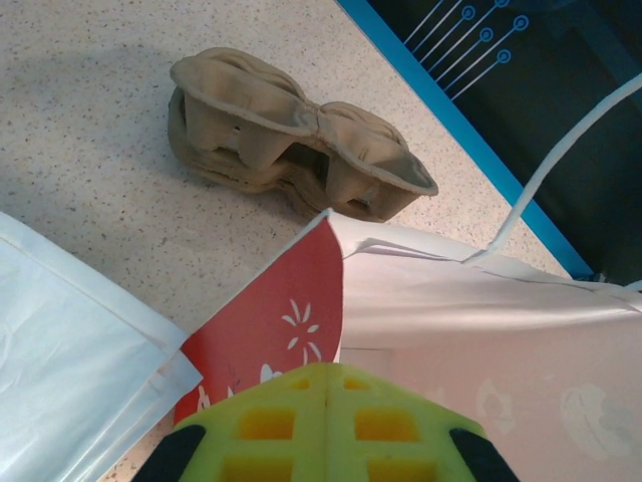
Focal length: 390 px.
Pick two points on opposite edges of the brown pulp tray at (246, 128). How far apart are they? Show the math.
Real size ≈ 19.5 cm
Edges: (174, 90), (408, 202)
Apparent size = √((408 − 174)² + (202 − 90)²) = 259 px
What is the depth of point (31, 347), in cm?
23.6
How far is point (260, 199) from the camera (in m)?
0.392
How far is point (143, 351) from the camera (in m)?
0.247
